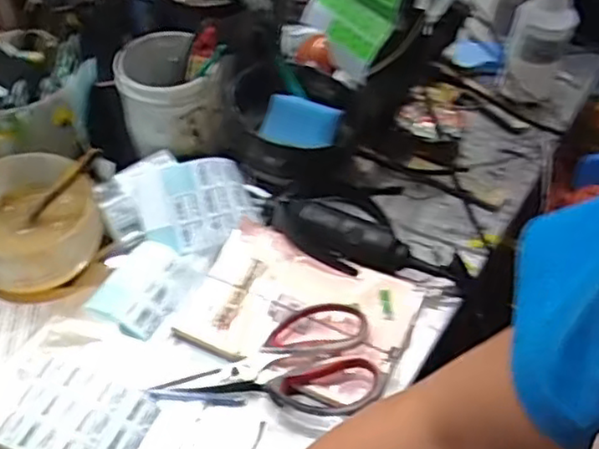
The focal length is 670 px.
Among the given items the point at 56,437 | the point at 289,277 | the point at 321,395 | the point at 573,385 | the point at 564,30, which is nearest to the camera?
the point at 573,385

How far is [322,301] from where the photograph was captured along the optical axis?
26.87 inches

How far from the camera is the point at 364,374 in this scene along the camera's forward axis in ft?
2.045

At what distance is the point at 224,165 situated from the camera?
0.762m

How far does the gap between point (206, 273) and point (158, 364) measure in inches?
4.67

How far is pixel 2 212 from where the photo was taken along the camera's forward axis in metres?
0.733

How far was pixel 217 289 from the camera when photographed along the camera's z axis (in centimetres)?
68.3

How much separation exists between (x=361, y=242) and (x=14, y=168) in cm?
39.9

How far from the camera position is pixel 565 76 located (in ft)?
3.259

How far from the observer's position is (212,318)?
0.660 metres

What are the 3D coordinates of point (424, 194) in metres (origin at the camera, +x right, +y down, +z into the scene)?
(0.146, -0.035, 0.818)

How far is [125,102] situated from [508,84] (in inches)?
19.50

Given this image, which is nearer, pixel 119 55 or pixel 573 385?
pixel 573 385

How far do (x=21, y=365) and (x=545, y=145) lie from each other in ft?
2.230

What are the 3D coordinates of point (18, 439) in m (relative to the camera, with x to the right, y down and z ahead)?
(-0.243, 0.186, 0.552)

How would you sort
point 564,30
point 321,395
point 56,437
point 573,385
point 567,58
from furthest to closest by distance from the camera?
point 567,58
point 564,30
point 321,395
point 56,437
point 573,385

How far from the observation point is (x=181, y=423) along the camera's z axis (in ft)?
1.953

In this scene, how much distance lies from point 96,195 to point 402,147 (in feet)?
1.229

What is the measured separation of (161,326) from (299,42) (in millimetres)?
436

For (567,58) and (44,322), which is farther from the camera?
(567,58)

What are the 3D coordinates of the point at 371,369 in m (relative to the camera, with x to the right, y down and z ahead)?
(0.064, 0.132, 0.611)

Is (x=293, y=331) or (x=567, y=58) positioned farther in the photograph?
(x=567, y=58)

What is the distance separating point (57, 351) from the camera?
622 mm
